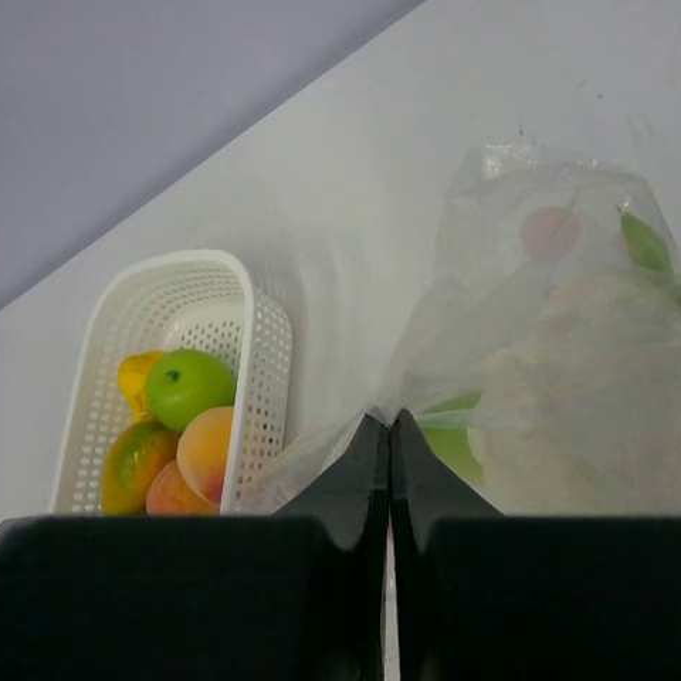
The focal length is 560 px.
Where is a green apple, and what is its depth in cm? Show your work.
Pixel: (189, 382)
Endpoints: (149, 406), (226, 365)
Size in the image = √((226 − 149)² + (406 − 365)²) = 87 px
True size ≈ 7.8 cm
Depth = focal length × true size ÷ size in the image = 560 × 7.8 ÷ 87 = 50.2 cm
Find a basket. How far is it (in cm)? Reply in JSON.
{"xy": [186, 298], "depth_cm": 59.1}
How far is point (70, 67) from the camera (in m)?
0.55
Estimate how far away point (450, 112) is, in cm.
51.3
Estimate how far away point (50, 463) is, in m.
0.70
